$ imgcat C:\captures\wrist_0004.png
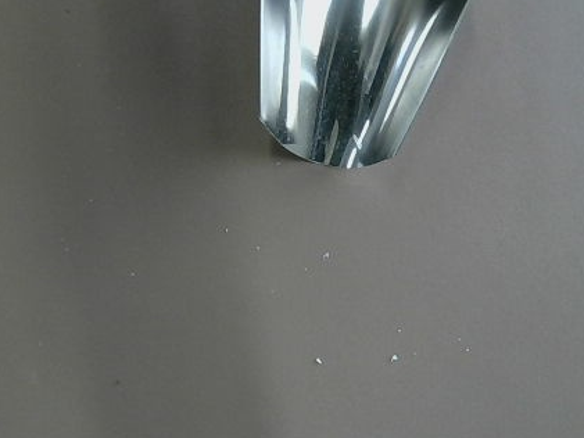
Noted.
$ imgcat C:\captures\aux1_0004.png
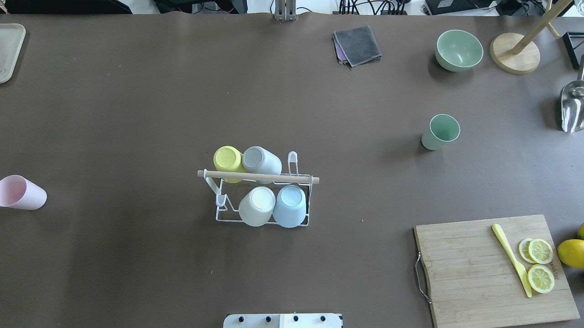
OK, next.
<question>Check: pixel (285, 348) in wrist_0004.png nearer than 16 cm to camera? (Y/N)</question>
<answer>N</answer>
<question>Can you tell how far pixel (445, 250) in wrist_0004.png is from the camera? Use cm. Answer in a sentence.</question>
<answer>Its depth is about 32.9 cm.</answer>
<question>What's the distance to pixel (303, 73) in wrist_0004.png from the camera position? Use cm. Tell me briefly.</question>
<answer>Around 31.1 cm.</answer>
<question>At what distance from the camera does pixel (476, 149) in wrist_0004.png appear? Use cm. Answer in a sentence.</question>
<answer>It's roughly 32.5 cm from the lens.</answer>
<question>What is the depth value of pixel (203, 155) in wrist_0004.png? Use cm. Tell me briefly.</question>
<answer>33.6 cm, roughly.</answer>
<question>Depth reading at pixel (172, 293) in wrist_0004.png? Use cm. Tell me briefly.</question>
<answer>Somewhere near 34.1 cm.</answer>
